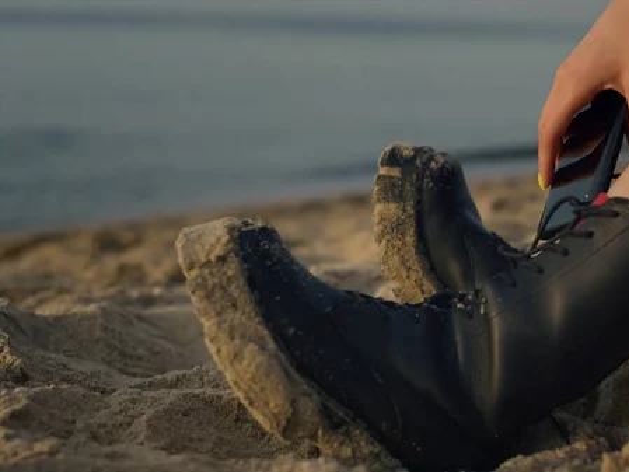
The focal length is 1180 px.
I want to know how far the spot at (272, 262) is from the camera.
I'd estimate 39.5 inches.
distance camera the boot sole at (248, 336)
The camera is 38.0 inches from the boot sole at (248, 336).
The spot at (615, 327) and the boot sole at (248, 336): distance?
11.8 inches or so.
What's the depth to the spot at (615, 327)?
Estimated at 37.9 inches.
